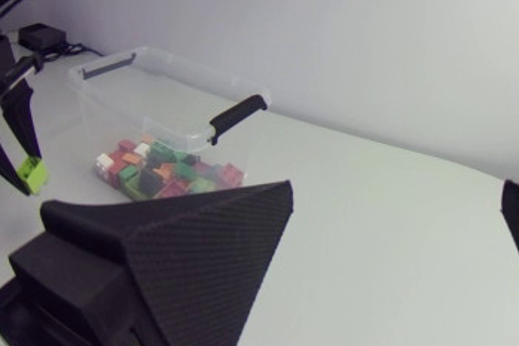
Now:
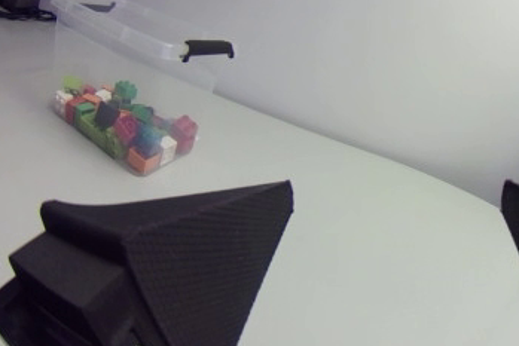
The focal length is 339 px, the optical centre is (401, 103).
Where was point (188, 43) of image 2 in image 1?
[213, 123]
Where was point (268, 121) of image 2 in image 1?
[317, 134]
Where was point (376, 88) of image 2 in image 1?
[427, 91]
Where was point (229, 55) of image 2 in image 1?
[263, 108]
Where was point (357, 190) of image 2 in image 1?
[411, 212]
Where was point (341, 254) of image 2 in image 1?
[394, 298]
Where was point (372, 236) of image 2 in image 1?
[425, 270]
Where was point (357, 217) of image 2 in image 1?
[411, 248]
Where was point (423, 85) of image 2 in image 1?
[475, 84]
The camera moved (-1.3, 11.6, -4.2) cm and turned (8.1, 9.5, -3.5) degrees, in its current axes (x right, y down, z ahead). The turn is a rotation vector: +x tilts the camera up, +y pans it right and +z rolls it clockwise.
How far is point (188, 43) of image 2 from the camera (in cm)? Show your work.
Match in image 1: (213, 123)
Lens distortion: too large to triangulate
Depth: about 31.6 cm
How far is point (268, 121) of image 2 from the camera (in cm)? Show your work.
Match in image 1: (317, 134)
Lens distortion: too large to triangulate
Depth: about 72.1 cm
